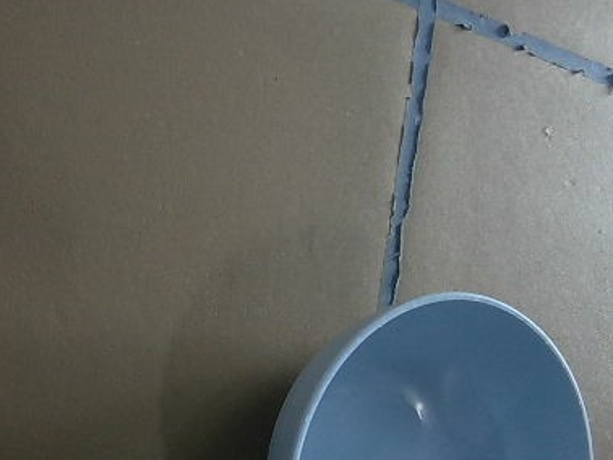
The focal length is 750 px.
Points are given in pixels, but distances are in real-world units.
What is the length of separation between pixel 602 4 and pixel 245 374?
0.276m

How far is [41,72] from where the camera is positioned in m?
0.264

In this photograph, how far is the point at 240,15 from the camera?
0.301m

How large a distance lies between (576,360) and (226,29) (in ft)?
0.765

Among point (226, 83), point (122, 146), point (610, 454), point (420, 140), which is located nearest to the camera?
point (122, 146)

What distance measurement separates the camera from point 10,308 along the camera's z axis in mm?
255

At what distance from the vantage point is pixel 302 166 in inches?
12.23

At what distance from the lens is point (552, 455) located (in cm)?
30.5

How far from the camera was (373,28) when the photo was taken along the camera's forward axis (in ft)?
1.087

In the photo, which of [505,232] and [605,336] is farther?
[605,336]

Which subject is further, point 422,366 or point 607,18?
point 607,18

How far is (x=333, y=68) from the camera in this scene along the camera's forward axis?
1.052 feet

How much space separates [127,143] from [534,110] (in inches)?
8.09

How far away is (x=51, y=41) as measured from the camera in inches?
10.46

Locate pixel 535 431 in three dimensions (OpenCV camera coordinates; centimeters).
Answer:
(9.2, 8.1, 30.6)

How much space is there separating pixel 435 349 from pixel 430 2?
160 mm

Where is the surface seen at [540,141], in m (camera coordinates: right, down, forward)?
(0.116, -0.044, 0.374)

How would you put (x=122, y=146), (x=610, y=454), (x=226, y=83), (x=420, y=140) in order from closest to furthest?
(x=122, y=146)
(x=226, y=83)
(x=420, y=140)
(x=610, y=454)

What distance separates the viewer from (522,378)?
30.1 centimetres

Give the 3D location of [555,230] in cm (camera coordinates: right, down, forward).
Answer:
(12.3, 0.0, 37.6)

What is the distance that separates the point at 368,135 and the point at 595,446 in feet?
0.643

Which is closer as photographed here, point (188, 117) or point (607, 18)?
point (188, 117)

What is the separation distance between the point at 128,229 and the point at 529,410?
0.567 feet
